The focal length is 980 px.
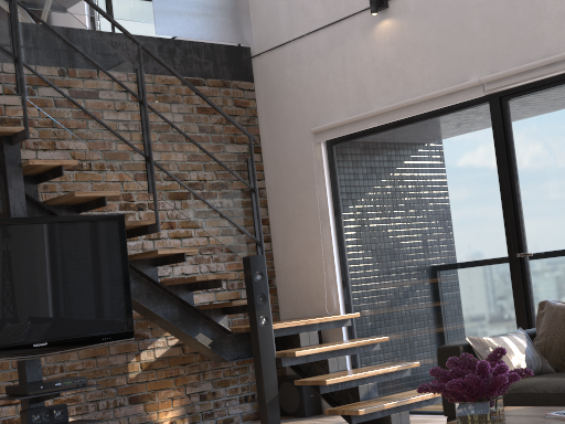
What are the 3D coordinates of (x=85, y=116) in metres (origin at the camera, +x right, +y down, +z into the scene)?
(-1.15, -0.56, 5.79)

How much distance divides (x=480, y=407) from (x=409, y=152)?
3607 mm

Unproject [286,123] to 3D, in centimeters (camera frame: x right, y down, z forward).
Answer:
(3, -69, 765)

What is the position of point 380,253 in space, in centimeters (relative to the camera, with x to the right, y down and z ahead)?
(70, 30, 702)

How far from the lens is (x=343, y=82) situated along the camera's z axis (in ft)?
23.5

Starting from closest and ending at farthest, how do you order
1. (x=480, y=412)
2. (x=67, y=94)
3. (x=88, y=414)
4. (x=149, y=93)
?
(x=480, y=412), (x=67, y=94), (x=149, y=93), (x=88, y=414)

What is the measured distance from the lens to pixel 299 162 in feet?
24.8

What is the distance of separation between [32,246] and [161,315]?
130cm

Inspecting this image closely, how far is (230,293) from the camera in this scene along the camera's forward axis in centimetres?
749

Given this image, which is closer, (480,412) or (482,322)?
(480,412)

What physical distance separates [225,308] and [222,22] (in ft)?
7.73

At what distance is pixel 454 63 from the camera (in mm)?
6370

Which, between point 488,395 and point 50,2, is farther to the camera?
point 50,2

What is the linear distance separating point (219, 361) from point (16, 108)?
2189 mm

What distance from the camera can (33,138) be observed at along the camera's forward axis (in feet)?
21.7

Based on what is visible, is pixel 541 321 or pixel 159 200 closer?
pixel 541 321

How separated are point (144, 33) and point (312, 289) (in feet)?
10.7

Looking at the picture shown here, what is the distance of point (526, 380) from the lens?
4.72 meters

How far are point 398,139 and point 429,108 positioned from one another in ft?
1.35

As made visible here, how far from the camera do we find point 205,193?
247 inches

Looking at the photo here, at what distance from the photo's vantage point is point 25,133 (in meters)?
5.48

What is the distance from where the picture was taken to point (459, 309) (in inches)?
255

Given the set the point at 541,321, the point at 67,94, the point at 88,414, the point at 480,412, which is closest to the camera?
the point at 480,412
